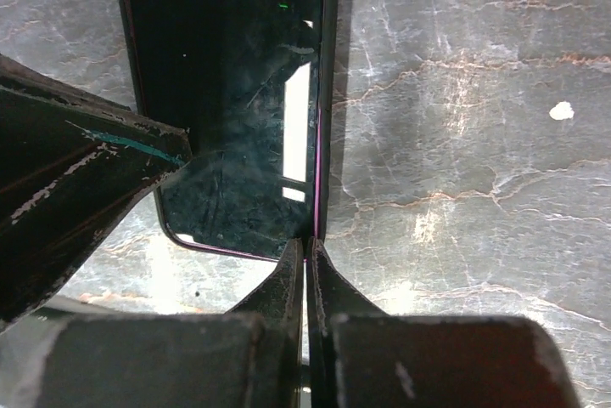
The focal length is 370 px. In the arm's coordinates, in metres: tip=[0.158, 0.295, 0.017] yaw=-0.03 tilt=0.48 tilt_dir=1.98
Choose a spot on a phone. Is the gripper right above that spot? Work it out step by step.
Phone: at (232, 57)
Spot straight below the gripper: (313, 228)
Gap right in the picture ≈ -0.027 m
Gap up in the picture ≈ 0.071 m
Picture right, in the arm's axes = (cos(yaw), sin(yaw)) = (cos(-0.03), sin(-0.03)) = (1.000, -0.030)
Picture up, in the arm's axes = (-sin(yaw), cos(yaw)) = (0.030, 1.000)
Move = gap right · picture right + gap up · picture up = -0.027 · (1.000, -0.030) + 0.071 · (0.030, 1.000) = (-0.025, 0.072) m
Goal = tip + move = (0.158, 0.295) + (-0.025, 0.072) = (0.133, 0.367) m
Distance to move = √((-0.025)² + 0.072²) = 0.076 m
Lined up (within 0.02 m)? 0.076 ≥ 0.02, so no
